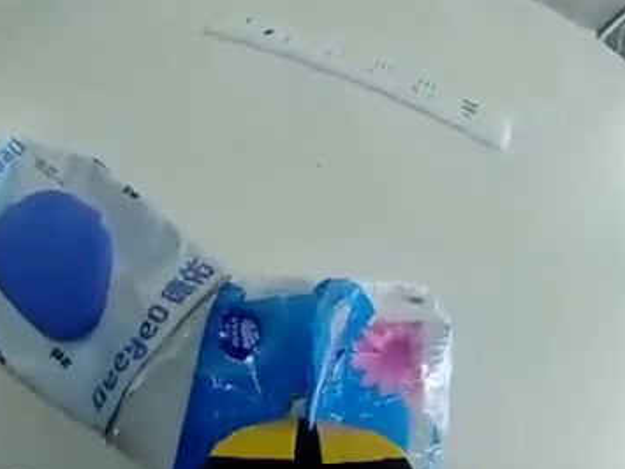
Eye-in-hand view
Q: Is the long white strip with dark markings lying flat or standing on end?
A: The long white strip is lying flat on the surface.
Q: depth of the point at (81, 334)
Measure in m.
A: 0.155 meters
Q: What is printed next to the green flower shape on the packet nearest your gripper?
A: The flower shape on that packet is pink, not green, and it sits beside a blue area.
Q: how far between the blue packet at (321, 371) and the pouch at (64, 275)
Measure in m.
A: 0.147 meters
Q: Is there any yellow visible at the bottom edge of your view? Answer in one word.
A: Yes
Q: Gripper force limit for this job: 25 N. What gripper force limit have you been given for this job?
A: The gripper force limit for this job is 25 N.
